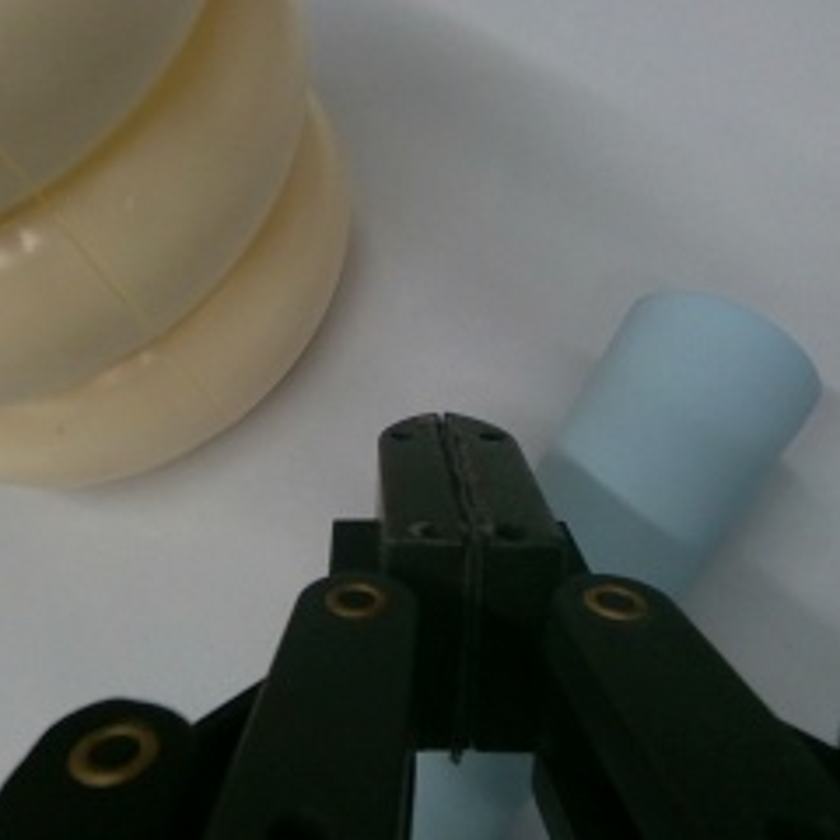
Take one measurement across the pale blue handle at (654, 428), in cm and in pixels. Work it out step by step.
Physical size ~ 2.8 cm
Endpoints: (588, 390), (757, 487)
Apparent size = sqrt((757 - 588)**2 + (487 - 390)**2) = 195 px
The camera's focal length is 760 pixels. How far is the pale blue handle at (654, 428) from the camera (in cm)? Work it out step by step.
Distance = focal length * physical size / apparent size = 760 * 2.8 / 195 = 10.9 cm
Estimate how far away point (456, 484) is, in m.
0.085
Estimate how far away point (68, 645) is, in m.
0.136
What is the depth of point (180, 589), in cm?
13.6
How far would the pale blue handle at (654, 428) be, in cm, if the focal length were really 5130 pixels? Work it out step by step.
Distance = focal length * physical size / apparent size = 5130 * 2.8 / 195 = 73.7 cm
